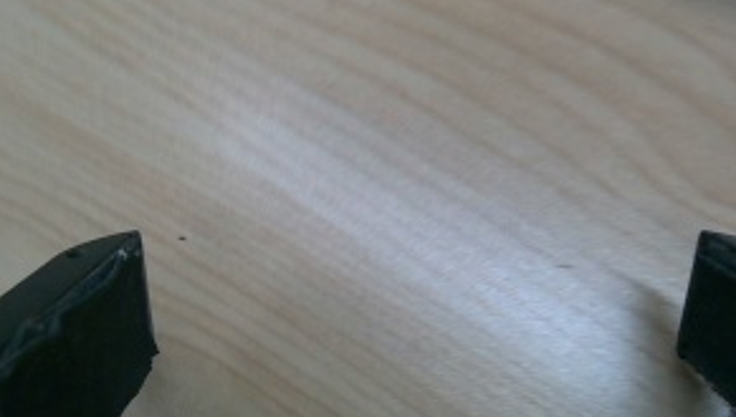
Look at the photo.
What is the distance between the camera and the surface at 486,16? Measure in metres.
0.138 metres.
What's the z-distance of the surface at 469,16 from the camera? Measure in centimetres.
Roughly 13.8 centimetres from the viewpoint.
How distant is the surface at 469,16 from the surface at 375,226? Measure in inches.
That's roughly 2.4 inches.
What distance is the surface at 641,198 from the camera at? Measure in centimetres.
Maybe 11.3 centimetres.
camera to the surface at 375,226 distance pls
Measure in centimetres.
Estimated at 11.9 centimetres.
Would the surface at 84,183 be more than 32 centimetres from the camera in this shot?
nope
